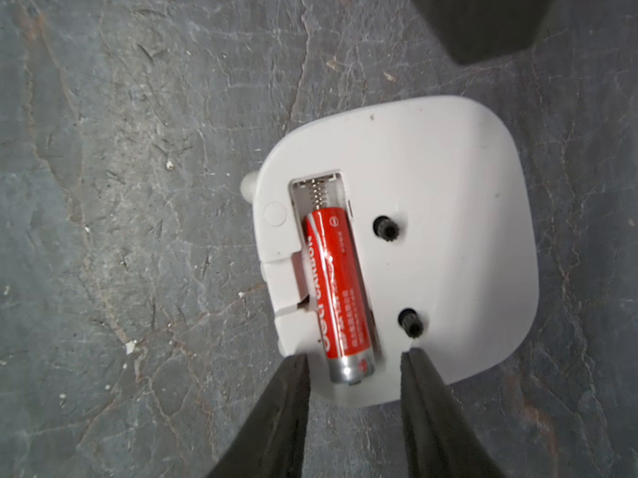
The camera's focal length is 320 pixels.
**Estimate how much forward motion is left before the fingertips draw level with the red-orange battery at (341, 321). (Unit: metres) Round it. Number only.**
0.01

